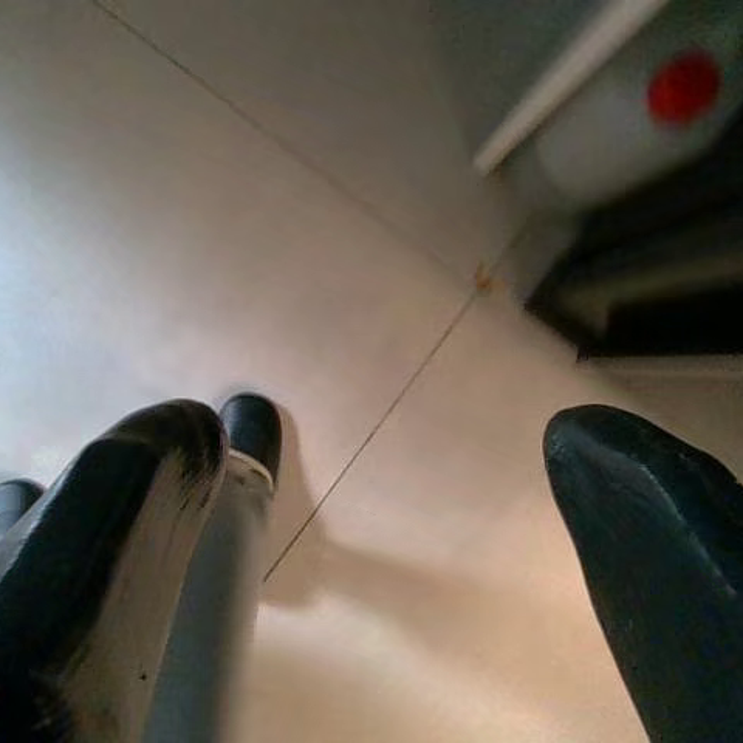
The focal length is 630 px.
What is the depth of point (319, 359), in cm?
66.2
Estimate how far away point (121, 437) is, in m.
0.078
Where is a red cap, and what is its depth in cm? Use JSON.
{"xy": [684, 85], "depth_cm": 43.9}
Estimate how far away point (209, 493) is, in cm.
10.0
